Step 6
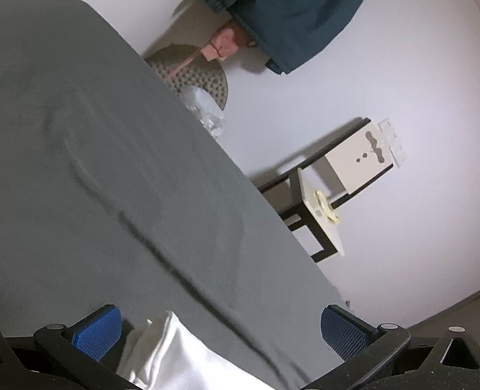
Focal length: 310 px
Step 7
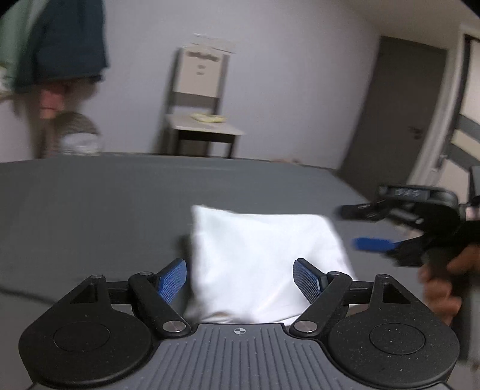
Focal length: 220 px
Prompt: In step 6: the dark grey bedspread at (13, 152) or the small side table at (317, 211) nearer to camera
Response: dark grey bedspread

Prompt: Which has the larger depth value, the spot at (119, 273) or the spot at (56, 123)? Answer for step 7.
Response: spot at (56, 123)

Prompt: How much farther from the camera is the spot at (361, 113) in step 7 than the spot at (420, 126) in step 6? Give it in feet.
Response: 1.6

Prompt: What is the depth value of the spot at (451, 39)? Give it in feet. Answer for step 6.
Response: 4.2

